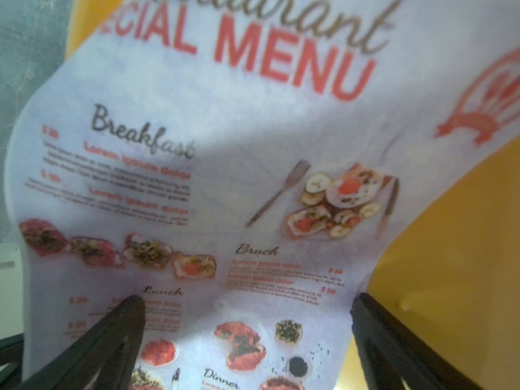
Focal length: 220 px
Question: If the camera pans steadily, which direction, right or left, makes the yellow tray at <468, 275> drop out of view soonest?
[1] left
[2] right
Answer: [1] left

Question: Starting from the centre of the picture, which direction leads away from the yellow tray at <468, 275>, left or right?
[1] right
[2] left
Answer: [2] left

